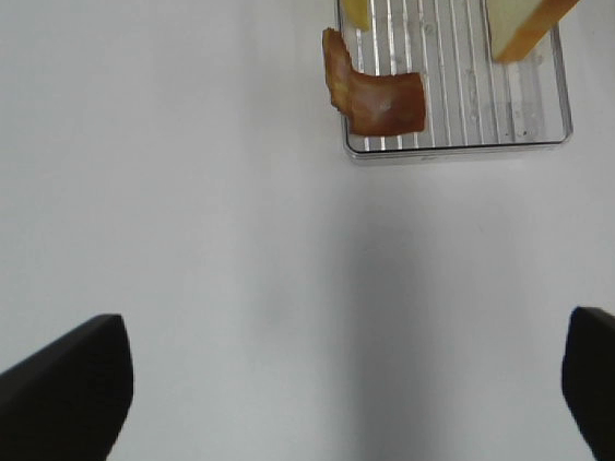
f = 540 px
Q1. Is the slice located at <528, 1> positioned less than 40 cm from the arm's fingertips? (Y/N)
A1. Y.

